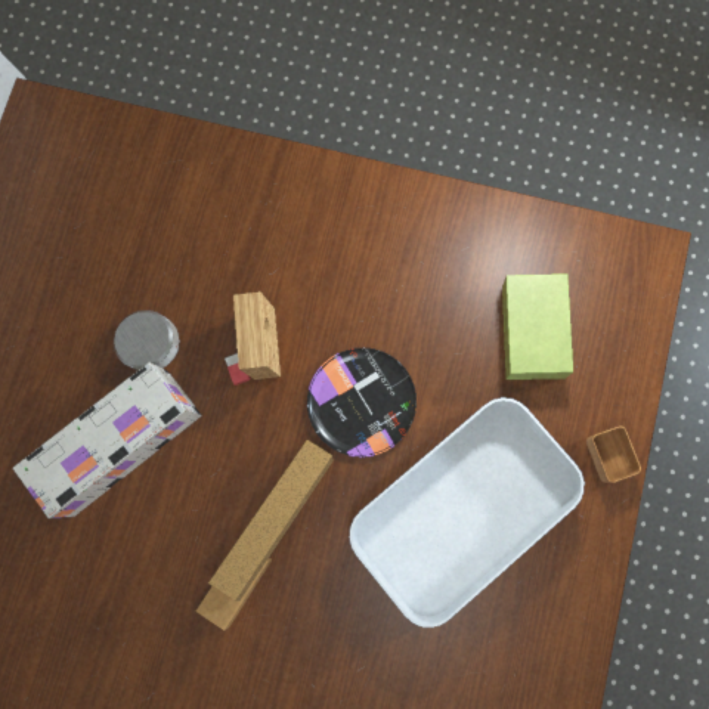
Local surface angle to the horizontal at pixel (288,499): 9 deg
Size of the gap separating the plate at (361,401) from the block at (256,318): 5 cm
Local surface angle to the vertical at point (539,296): 90 deg
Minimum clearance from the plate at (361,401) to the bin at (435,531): 4 cm
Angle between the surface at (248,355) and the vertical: 90 deg
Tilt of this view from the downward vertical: 12 deg
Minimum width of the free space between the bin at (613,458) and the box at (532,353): 9 cm
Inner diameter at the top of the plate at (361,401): 15 cm
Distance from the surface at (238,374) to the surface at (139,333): 15 cm
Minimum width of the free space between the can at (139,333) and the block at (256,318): 10 cm
